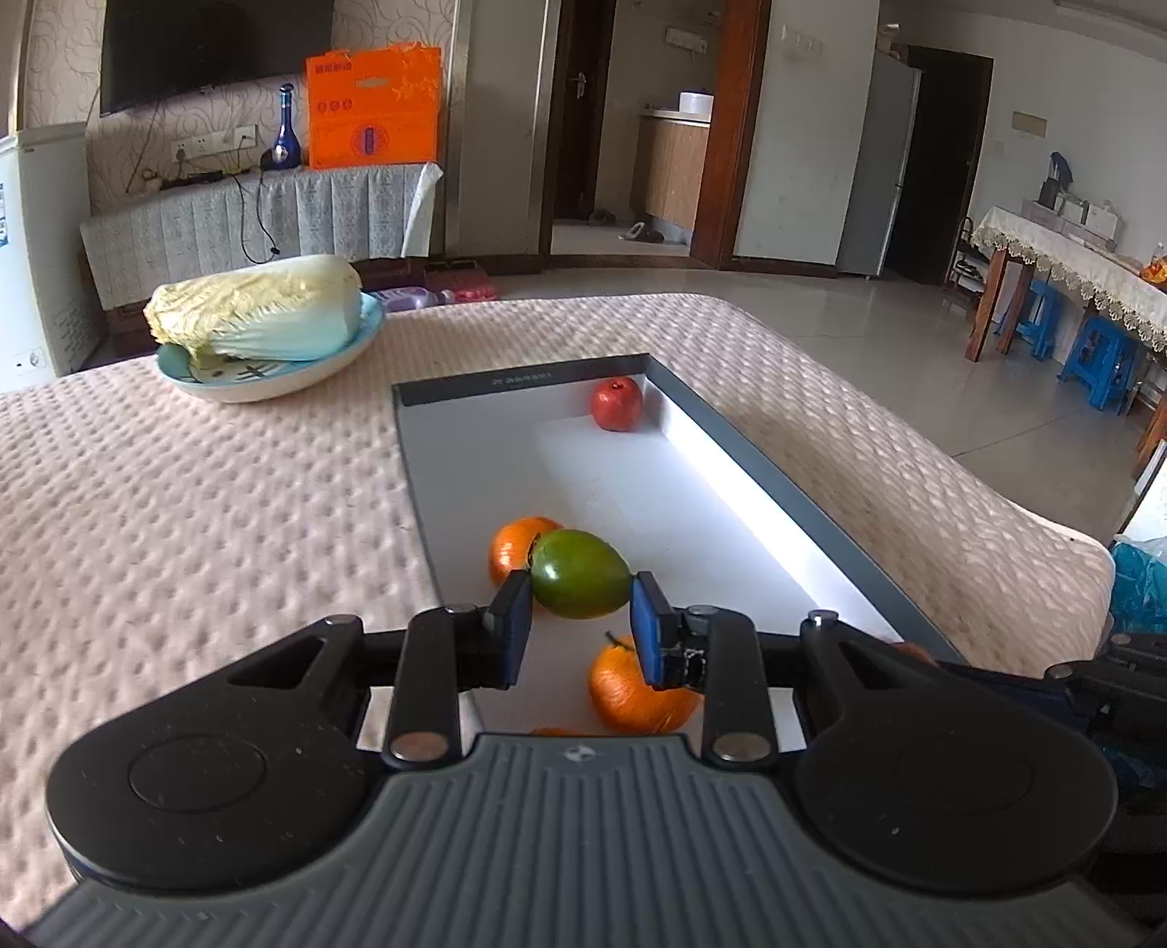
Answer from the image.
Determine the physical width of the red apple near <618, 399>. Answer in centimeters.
3.2 cm wide.
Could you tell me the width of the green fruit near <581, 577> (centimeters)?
Around 2.8 cm, I'd say.
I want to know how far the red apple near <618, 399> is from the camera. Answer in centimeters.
That's 33.7 cm.
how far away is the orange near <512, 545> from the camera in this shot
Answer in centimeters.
That's 21.5 cm.
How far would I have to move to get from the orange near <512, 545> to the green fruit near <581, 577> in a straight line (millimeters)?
My estimate is 74 mm.
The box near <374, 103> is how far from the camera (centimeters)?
126.1 cm.
